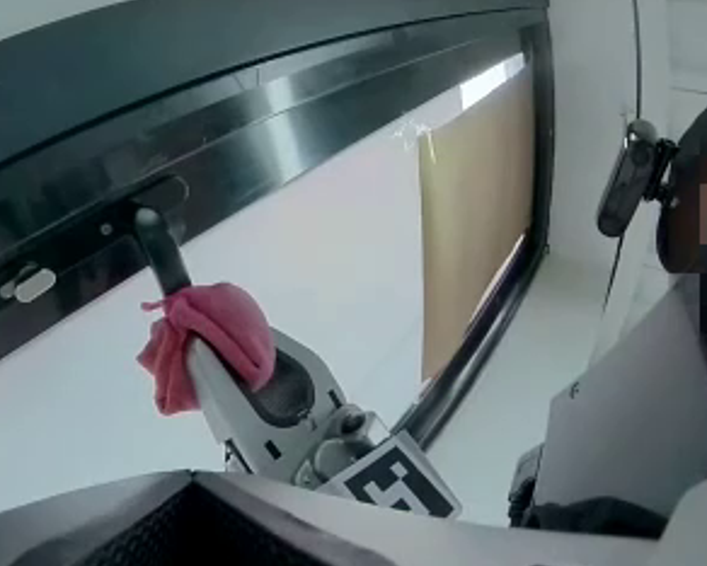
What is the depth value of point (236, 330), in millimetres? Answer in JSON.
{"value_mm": 239}
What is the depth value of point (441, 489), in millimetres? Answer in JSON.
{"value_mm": 226}
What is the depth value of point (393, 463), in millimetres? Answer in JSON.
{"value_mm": 227}
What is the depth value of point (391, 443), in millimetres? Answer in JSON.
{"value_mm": 237}
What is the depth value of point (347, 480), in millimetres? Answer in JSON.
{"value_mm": 209}
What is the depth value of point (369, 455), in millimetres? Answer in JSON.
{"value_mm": 226}
